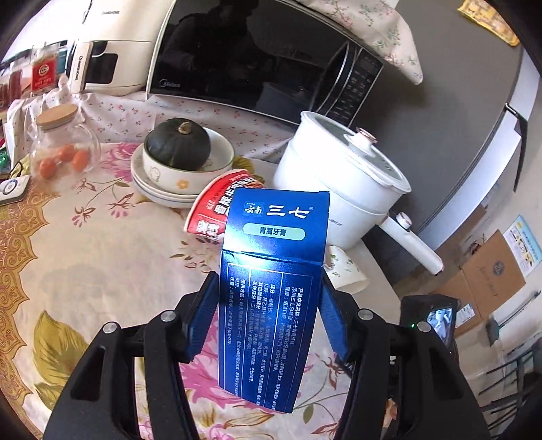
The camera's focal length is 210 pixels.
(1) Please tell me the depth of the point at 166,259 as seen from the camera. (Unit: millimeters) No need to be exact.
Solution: 246 mm
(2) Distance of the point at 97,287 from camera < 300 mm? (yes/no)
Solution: Yes
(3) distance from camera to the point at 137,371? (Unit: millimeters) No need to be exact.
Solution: 140 mm
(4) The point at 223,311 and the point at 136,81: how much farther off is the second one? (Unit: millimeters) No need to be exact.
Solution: 210 mm
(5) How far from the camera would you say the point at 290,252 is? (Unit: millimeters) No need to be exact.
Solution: 107 mm
